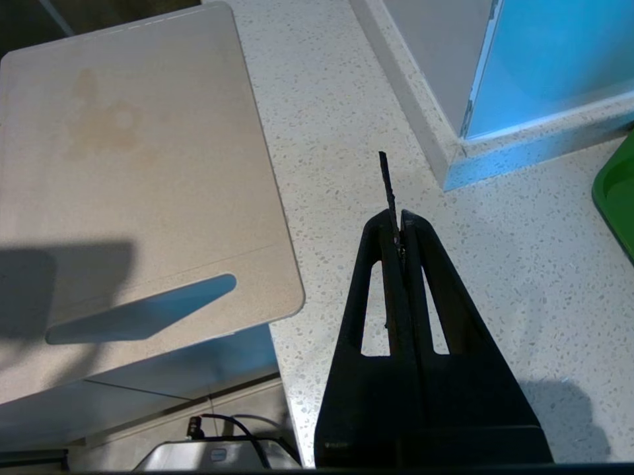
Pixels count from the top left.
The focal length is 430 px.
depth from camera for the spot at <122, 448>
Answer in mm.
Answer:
~1120 mm.
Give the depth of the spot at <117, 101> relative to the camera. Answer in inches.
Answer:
~17.4 in.
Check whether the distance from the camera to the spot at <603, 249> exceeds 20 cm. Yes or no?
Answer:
Yes.
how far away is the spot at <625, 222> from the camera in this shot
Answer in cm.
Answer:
~33.3 cm.
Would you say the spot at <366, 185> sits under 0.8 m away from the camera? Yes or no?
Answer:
Yes.
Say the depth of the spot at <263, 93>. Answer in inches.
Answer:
~17.3 in.
